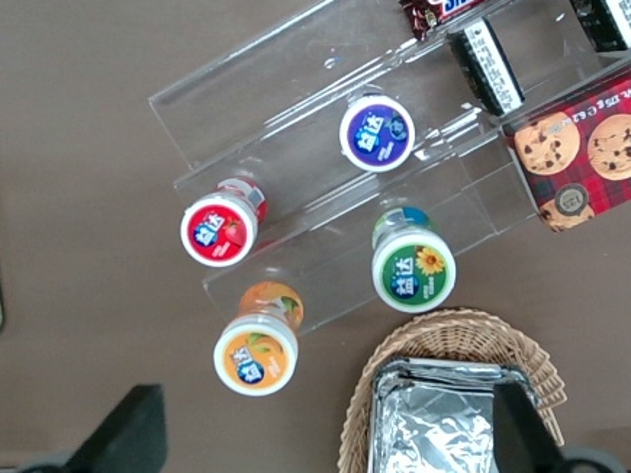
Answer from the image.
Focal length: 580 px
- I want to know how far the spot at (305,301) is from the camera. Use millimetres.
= 558
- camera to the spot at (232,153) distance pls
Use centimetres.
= 57
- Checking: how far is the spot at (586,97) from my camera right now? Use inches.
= 14
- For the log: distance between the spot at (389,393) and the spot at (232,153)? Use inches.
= 11
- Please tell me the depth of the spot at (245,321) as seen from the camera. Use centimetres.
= 41
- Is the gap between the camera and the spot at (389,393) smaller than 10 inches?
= No
